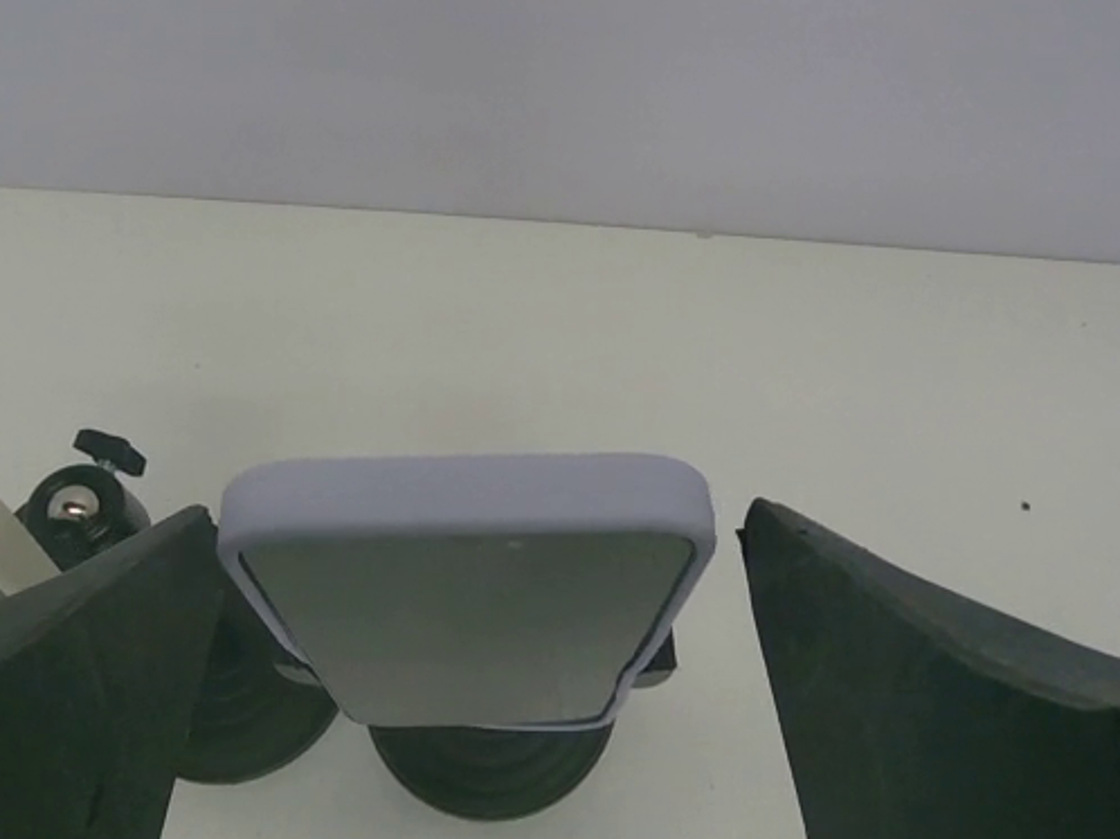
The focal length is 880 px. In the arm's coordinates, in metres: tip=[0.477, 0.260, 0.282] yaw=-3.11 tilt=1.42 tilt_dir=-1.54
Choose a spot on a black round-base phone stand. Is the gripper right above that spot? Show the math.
Black round-base phone stand: pixel (482, 774)
Going straight down, the gripper lands at: (485, 524)
Offset right in the picture ~ -0.006 m
Offset up in the picture ~ -0.002 m
Picture right, in the arm's axes = (cos(yaw), sin(yaw)) = (cos(-3.11), sin(-3.11)) = (-1.000, -0.032)
Picture up, in the arm's axes = (-sin(yaw), cos(yaw)) = (0.032, -1.000)
Move = offset right * picture right + offset up * picture up = -0.006 * (-1.000, -0.032) + (-0.002) * (0.032, -1.000) = (0.006, 0.002) m
Goal = tip + move = (0.477, 0.260) + (0.006, 0.002) = (0.483, 0.262) m
Distance to move = sqrt(0.006**2 + 0.002**2) = 0.006 m
Lined up (within 0.02 m)? 0.006 < 0.02, so yes
